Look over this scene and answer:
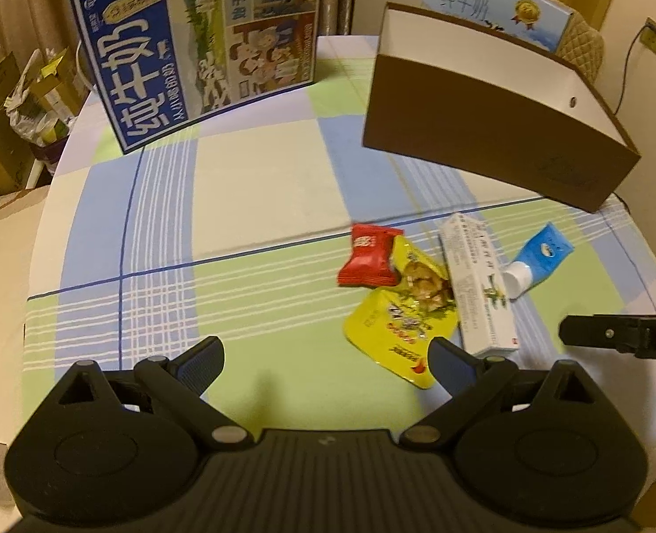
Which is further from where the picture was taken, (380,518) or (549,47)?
(549,47)

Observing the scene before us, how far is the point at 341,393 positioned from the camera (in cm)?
22.6

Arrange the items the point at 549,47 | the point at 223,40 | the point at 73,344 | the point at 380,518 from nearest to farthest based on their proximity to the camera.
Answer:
the point at 380,518 → the point at 73,344 → the point at 223,40 → the point at 549,47

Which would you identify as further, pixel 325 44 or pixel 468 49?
pixel 325 44

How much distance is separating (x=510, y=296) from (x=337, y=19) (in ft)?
4.694

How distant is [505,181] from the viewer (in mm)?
351

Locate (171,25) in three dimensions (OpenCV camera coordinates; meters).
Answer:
(-0.159, -0.244, 0.240)

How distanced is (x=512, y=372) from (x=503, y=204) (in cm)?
30.7

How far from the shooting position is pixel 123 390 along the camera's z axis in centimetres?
8.0

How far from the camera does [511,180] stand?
1.134ft

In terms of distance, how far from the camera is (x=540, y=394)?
6.7 centimetres

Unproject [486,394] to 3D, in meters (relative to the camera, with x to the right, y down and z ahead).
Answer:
(0.041, 0.033, 0.074)

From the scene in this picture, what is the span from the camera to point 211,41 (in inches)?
11.21

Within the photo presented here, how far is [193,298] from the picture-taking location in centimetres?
25.5

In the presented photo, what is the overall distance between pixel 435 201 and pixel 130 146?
0.359m

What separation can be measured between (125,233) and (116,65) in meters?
0.178

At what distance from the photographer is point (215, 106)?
0.362 meters

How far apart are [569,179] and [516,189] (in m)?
0.074

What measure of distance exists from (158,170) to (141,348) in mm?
200

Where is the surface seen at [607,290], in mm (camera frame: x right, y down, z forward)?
(329, 30, 284)

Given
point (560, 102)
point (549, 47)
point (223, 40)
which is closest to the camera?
point (223, 40)

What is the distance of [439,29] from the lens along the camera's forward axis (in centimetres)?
39.7

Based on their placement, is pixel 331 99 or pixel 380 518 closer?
pixel 380 518
